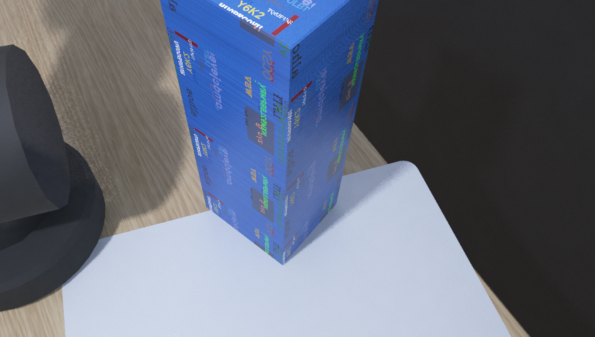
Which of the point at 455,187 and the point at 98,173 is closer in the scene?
the point at 98,173

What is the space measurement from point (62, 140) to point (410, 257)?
0.264 metres

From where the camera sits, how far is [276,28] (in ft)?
0.649

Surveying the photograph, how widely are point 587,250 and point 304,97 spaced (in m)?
0.546

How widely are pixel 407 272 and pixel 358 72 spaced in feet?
0.547

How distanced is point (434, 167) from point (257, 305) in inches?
22.28

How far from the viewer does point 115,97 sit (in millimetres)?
450

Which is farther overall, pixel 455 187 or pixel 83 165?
pixel 455 187

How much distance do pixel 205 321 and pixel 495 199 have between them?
53.5 centimetres

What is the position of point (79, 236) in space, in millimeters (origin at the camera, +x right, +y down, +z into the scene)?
(-148, 46, 337)

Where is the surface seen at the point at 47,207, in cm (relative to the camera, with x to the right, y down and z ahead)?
(-14.6, 2.3, 29.0)

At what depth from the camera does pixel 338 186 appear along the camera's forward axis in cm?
37.0

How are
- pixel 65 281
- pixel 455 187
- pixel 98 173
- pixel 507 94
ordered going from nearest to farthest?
pixel 65 281 → pixel 98 173 → pixel 507 94 → pixel 455 187

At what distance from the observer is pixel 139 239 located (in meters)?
0.371

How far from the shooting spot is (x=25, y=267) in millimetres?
319

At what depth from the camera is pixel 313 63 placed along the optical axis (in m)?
0.216

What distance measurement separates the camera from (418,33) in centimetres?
73.4

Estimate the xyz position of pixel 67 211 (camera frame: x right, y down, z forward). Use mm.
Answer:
(-159, 30, 343)

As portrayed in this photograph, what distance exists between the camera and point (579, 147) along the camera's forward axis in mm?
567

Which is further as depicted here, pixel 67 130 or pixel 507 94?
pixel 507 94

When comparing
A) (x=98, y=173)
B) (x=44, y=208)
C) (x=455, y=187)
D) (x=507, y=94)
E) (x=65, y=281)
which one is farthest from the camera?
(x=455, y=187)

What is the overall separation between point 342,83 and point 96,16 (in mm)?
359

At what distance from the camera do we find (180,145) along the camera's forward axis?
422mm
